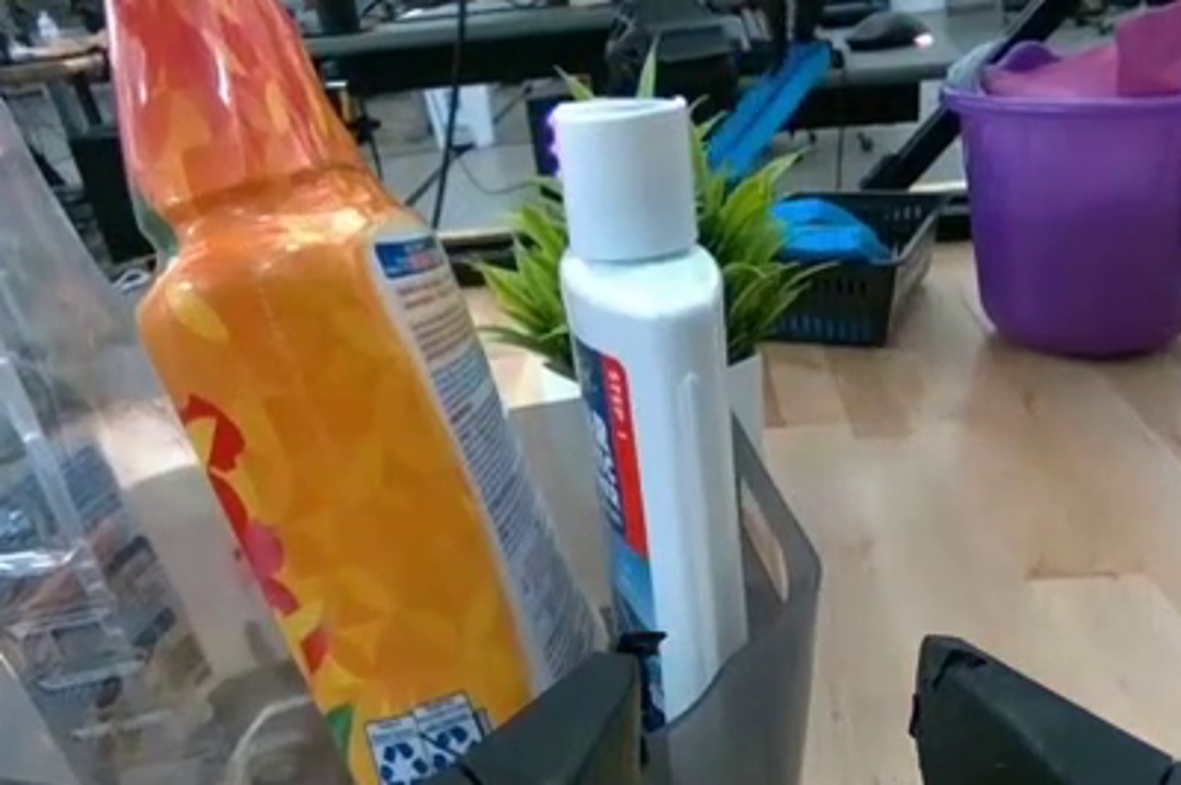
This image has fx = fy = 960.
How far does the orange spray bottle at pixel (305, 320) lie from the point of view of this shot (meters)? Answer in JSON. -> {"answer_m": 0.191}
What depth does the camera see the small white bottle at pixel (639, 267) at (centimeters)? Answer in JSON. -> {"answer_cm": 18.9}
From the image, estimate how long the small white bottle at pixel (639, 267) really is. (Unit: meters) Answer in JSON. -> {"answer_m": 0.125}
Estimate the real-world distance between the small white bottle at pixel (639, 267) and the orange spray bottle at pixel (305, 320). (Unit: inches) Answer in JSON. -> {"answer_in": 2.7}
